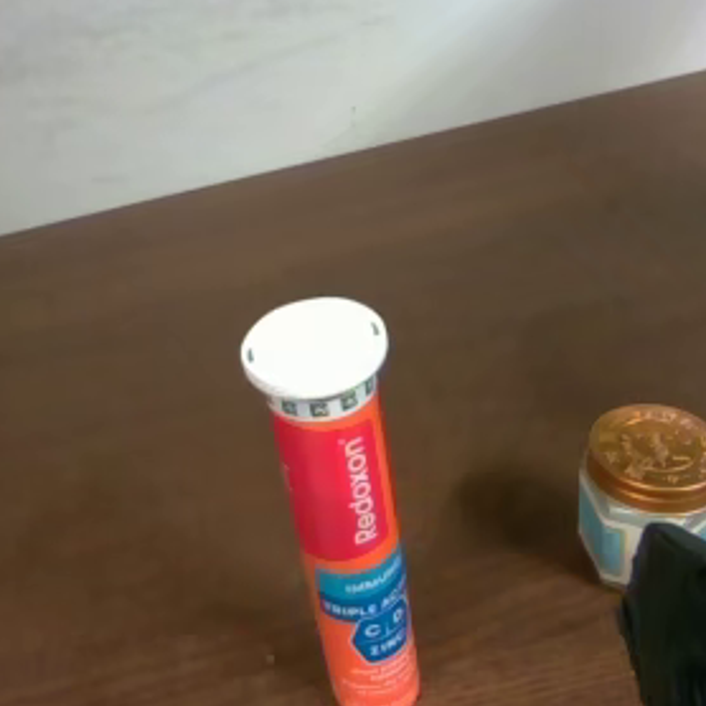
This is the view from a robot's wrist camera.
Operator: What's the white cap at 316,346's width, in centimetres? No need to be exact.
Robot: 3 cm
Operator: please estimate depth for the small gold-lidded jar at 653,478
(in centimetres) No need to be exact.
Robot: 24 cm
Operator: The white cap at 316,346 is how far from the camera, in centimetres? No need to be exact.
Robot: 18 cm
